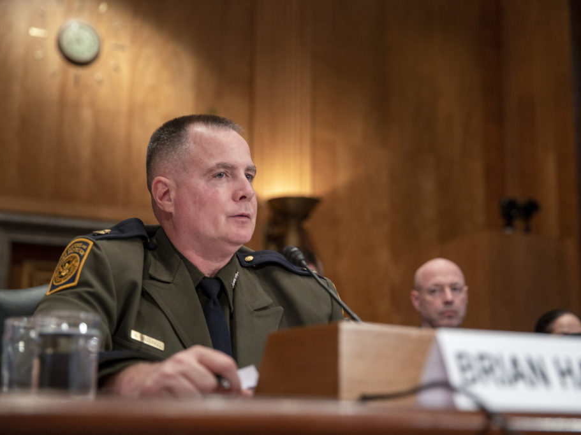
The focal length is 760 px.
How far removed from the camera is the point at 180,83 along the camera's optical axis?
562 cm

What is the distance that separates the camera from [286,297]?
1.93 m

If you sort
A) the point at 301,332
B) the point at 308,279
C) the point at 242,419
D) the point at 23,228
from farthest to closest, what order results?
the point at 23,228
the point at 308,279
the point at 301,332
the point at 242,419

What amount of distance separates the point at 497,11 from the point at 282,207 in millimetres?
2896

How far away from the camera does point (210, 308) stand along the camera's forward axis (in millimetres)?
1774

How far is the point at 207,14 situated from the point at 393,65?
65.1 inches

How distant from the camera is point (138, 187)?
5384 millimetres

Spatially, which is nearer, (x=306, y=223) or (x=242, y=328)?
(x=242, y=328)

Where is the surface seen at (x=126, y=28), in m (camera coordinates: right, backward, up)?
(-1.19, -5.49, 1.37)

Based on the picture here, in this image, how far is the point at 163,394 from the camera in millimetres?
1055

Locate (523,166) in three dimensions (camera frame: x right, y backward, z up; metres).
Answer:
(1.98, -6.45, 0.43)

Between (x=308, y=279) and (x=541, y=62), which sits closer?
(x=308, y=279)

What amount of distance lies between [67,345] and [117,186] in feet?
14.6

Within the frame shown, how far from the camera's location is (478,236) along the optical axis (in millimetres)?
5474

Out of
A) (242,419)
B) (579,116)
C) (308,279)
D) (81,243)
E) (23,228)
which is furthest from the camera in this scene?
(579,116)

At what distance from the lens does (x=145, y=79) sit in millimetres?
5509

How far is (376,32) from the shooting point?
21.1 feet

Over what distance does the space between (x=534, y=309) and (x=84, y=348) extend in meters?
4.91

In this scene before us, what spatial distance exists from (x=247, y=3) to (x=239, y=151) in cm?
426

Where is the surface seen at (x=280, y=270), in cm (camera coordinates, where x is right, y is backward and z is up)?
(-3, -203, -14)

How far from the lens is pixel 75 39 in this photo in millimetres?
5260

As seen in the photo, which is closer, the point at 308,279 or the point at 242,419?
the point at 242,419

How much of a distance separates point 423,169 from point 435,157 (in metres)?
0.16
